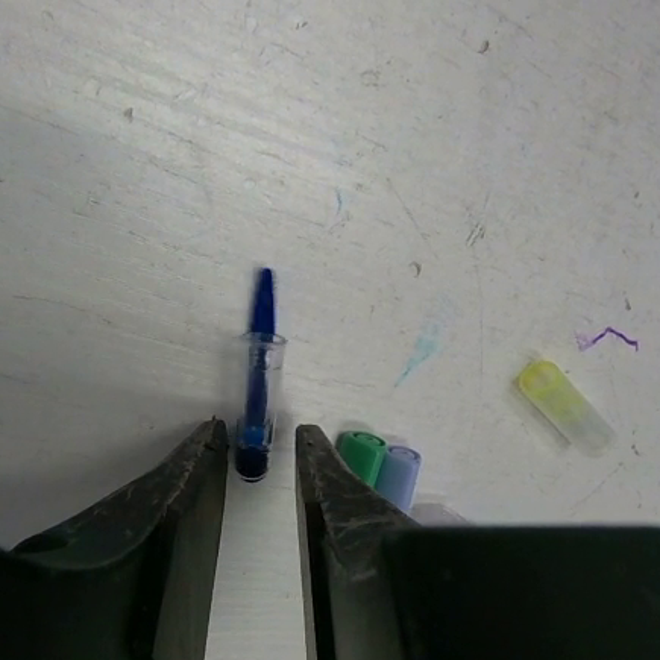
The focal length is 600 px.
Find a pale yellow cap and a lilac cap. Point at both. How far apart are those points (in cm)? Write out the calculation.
Pale yellow cap: at (562, 405), depth ~ 18.0 cm
Lilac cap: at (398, 474), depth ~ 16.5 cm
Gap in the image plane ~ 5.6 cm
Depth gap = 18.0 - 16.5 = 1.5 cm
Straight-line distance = sqrt(gap in the image plane**2 + depth gap**2) = sqrt(5.6**2 + 1.5**2) = 5.8 cm
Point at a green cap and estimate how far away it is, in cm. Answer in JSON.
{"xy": [360, 452], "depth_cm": 16.0}
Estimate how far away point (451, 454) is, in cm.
18.2
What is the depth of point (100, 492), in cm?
14.6
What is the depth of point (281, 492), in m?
0.164
